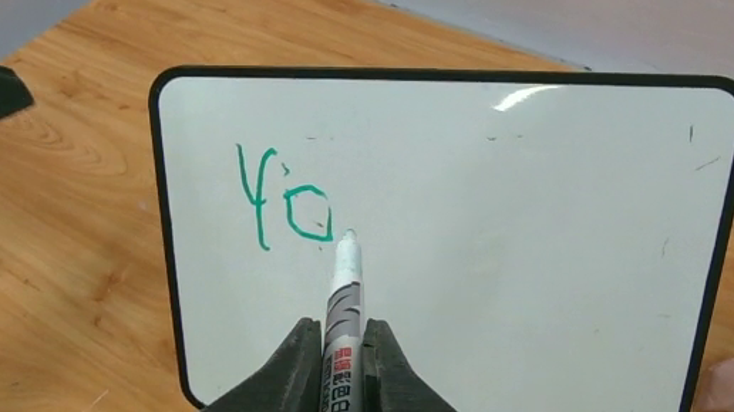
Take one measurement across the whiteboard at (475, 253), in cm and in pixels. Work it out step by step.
True size ≈ 29.7 cm
Opposite edges: (165, 245), (721, 260)
Size in the image = √((721 − 165)² + (260 − 245)²) = 556 px
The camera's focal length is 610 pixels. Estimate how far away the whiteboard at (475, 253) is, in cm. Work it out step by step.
Distance from the camera = focal length × true size ÷ size in the image = 610 × 29.7 ÷ 556 = 32.6 cm
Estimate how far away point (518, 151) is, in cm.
29.5
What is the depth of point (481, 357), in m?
0.33
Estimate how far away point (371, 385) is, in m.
0.10
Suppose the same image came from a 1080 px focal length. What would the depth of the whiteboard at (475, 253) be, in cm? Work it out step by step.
Distance from the camera = focal length × true size ÷ size in the image = 1080 × 29.7 ÷ 556 = 57.7 cm
